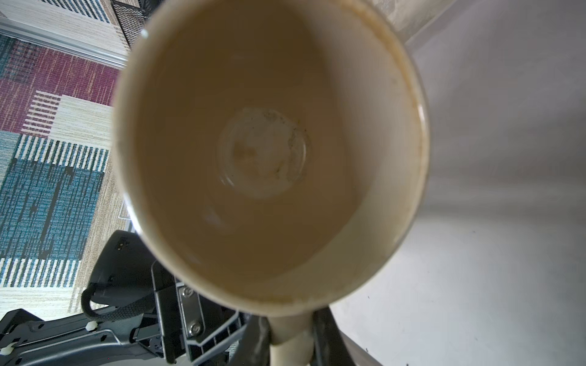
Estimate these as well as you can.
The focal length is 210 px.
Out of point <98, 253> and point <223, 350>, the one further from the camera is point <98, 253>.
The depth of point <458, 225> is 0.137 m.
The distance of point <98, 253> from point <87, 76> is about 0.549 m.
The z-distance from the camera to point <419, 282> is 0.155 m.
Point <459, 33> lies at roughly 0.155 m from the camera.
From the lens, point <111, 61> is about 0.712 m away.
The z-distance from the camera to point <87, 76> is 0.692 m.
